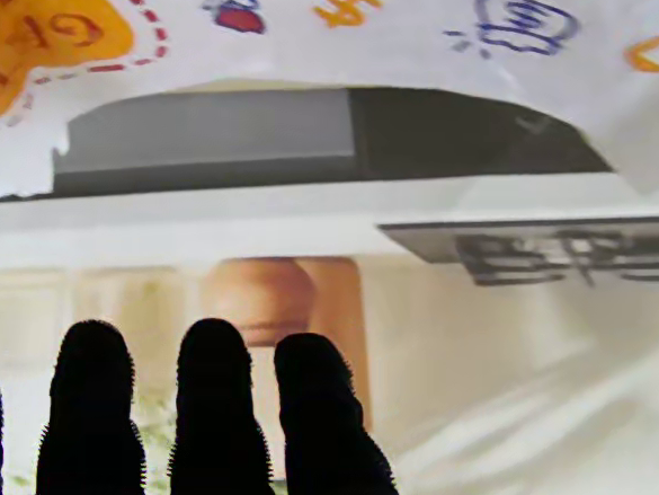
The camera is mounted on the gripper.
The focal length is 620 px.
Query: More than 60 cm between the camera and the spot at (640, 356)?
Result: nope
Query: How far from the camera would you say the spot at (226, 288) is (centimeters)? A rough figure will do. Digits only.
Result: 42
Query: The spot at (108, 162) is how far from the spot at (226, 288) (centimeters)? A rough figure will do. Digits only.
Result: 13
